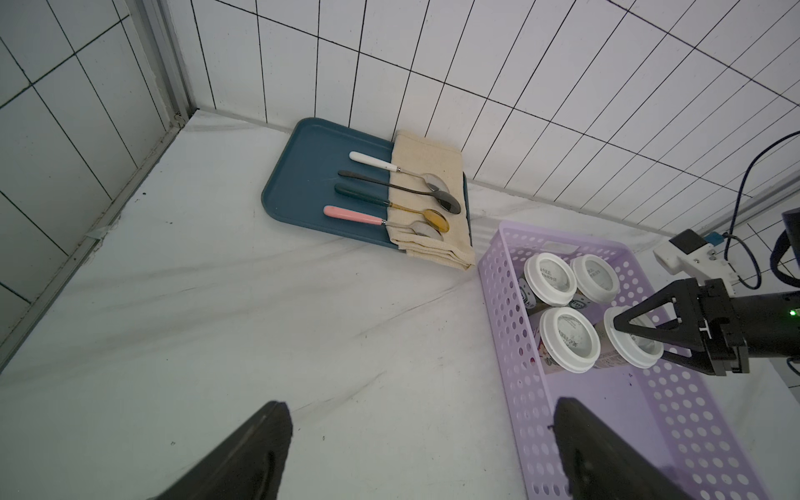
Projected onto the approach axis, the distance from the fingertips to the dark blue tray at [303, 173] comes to 37.2 cm.
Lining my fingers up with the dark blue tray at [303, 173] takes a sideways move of 16.5 cm to the left.
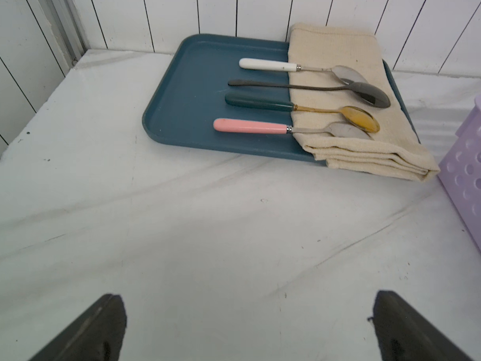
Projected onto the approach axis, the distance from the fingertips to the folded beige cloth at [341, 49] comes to 34.5 cm.
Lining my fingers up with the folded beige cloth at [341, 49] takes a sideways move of 14.8 cm to the right.
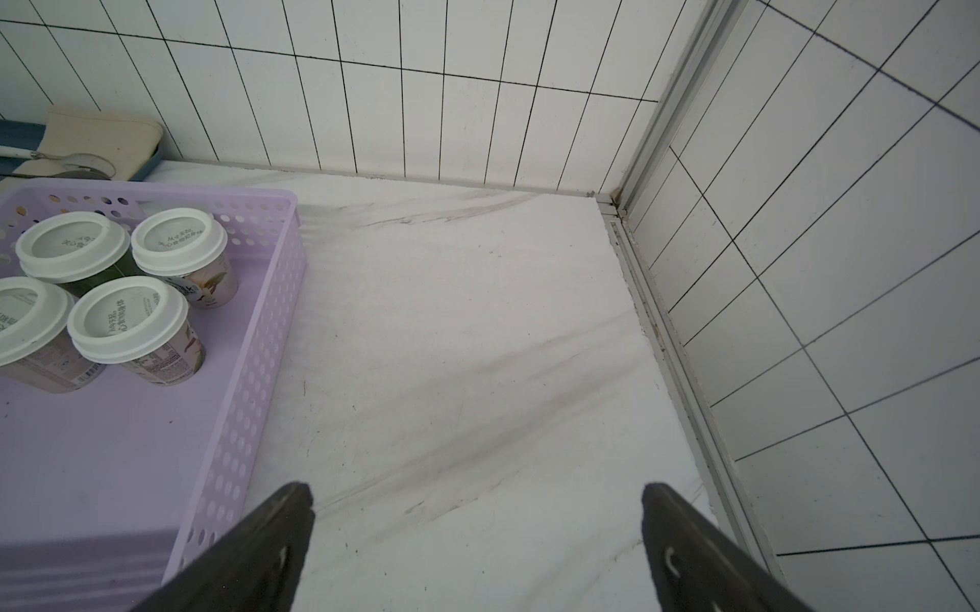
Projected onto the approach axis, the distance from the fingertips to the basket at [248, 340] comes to 16.1 cm.
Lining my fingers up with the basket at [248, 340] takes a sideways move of 17.7 cm to the left.
